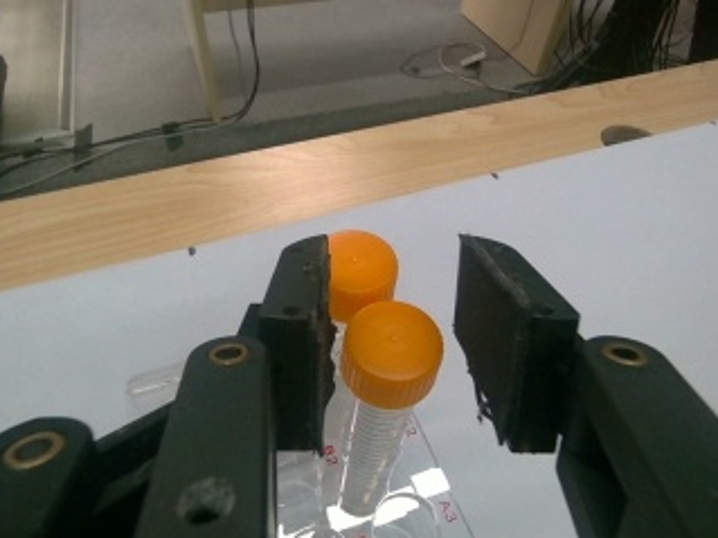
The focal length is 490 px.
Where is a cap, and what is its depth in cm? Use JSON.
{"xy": [392, 354], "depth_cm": 8.6}
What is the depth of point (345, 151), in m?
0.372
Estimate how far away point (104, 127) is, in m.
1.501
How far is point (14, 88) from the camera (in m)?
1.614
